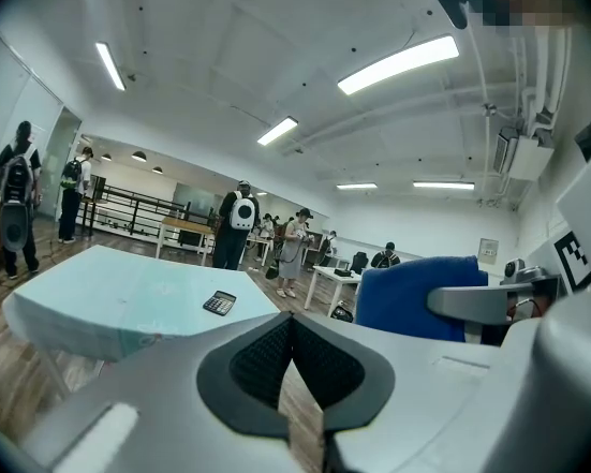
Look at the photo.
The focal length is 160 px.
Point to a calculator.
(218, 301)
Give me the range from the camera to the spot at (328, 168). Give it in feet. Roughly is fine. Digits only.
16
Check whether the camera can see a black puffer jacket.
nope
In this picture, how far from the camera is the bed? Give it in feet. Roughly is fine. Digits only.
not found
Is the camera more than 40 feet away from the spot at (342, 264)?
nope
